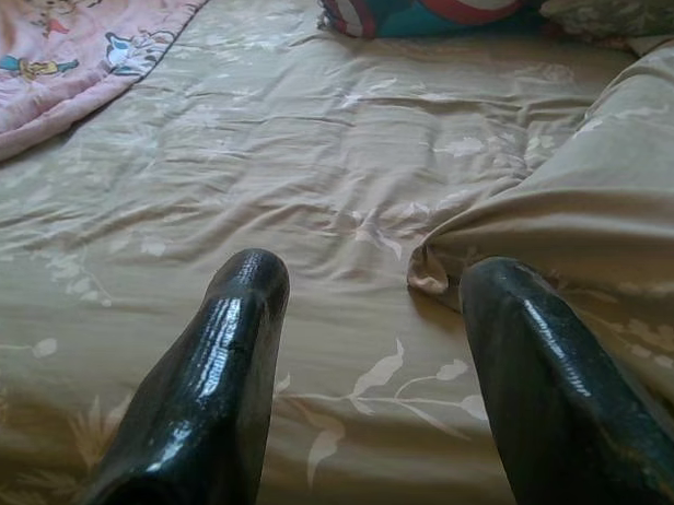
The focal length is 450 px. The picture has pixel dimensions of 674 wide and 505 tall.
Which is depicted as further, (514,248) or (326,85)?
(326,85)

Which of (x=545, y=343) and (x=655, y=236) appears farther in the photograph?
(x=655, y=236)

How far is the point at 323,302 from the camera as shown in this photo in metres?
0.447

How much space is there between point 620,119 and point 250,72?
2.056 feet

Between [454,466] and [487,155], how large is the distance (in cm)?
45.6

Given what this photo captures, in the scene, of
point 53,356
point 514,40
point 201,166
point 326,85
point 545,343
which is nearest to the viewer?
point 545,343

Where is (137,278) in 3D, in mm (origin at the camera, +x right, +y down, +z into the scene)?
(-211, 28, 467)

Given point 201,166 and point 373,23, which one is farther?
point 373,23

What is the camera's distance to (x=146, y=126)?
69.2cm

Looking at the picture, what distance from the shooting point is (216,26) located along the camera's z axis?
0.991 meters

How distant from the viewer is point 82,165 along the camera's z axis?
610 millimetres

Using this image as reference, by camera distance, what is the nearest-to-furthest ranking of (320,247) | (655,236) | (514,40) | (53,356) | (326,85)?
1. (655,236)
2. (53,356)
3. (320,247)
4. (326,85)
5. (514,40)

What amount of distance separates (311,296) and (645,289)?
0.969 ft

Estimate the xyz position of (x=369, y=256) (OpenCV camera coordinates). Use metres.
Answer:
(0.036, 0.005, 0.495)

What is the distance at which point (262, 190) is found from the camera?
57.8 cm

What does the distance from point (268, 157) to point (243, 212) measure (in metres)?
0.125

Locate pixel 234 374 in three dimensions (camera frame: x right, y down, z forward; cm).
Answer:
(-1.5, 1.7, 6.3)

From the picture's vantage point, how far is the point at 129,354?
15.88 inches

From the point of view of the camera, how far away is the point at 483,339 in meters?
0.093

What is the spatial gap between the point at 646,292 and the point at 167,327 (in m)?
0.422

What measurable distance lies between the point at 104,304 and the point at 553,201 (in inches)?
17.39

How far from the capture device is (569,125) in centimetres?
71.6

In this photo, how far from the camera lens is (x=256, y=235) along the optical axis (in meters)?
0.517
